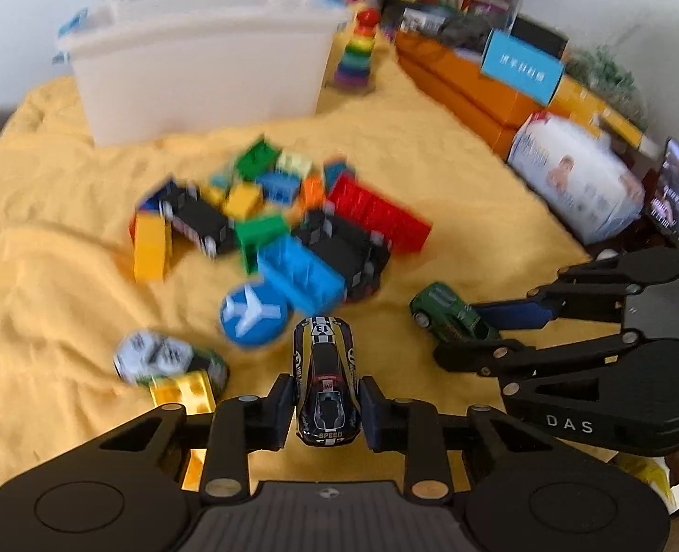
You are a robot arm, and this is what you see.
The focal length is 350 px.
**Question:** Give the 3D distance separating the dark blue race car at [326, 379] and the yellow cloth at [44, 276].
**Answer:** 206 millimeters

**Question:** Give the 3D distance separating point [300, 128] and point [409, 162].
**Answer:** 114 millimeters

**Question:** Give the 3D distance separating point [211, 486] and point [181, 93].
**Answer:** 319 millimeters

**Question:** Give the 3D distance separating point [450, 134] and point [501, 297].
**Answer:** 240 millimeters

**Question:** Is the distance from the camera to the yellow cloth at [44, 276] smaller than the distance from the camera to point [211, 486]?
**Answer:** no

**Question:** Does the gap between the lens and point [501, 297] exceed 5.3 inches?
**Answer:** yes

